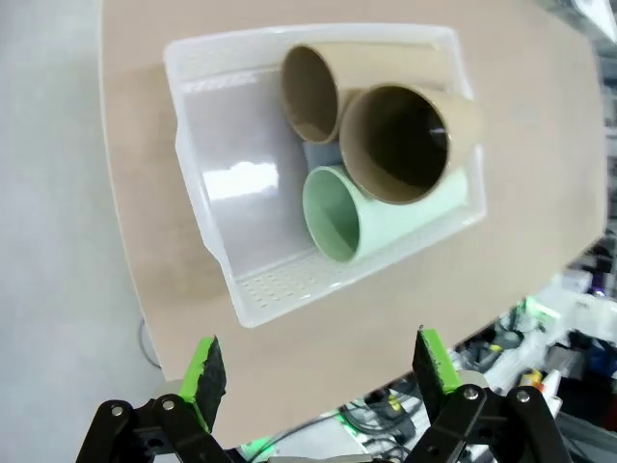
### distance from camera to the basket located at (242, 184)?
Around 0.310 m

### Is the spot at pixel (545, 271) nearer the camera than the mint cup located at (333, 215) is? (Y/N)
N

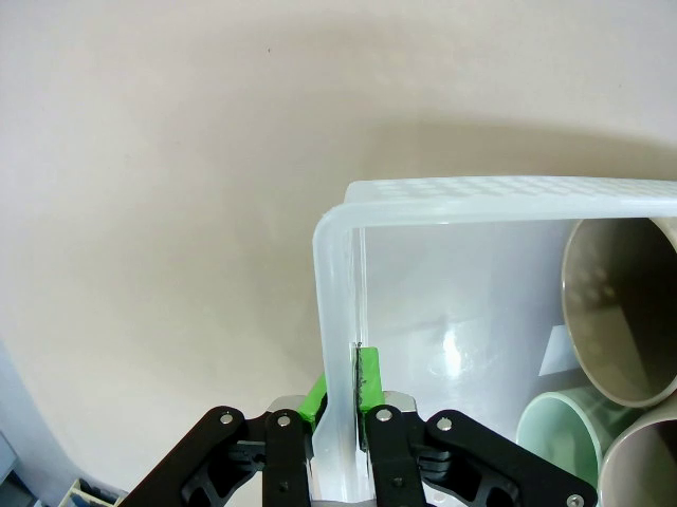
### distance from camera to the translucent basket wall located at (339, 226)?
Around 0.097 m

### Is the spot at pixel (353, 76) nearer the camera than the spot at pixel (42, 488) is? (Y/N)
Y

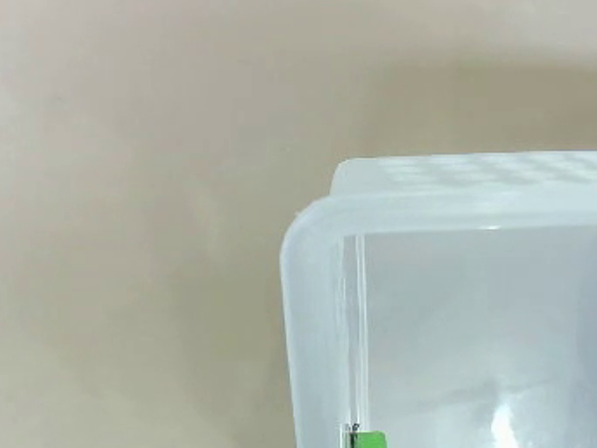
### distance from camera to the spot at pixel (504, 285)?
Around 0.177 m

### Is the spot at pixel (134, 332) nearer the camera than the spot at pixel (169, 23) is? (Y/N)
N

